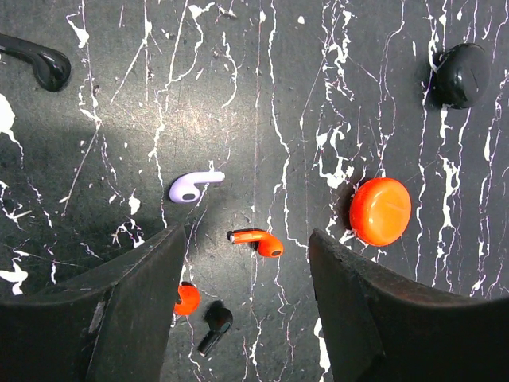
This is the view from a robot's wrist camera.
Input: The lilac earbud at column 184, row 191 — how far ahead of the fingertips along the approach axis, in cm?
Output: 2.8 cm.
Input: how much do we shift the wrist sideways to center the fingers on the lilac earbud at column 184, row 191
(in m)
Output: Left: 0.033 m.
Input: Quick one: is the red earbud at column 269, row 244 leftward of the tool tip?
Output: No.
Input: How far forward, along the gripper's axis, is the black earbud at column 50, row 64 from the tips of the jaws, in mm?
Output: 43 mm.
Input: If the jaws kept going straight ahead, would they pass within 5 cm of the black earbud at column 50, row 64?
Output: No.
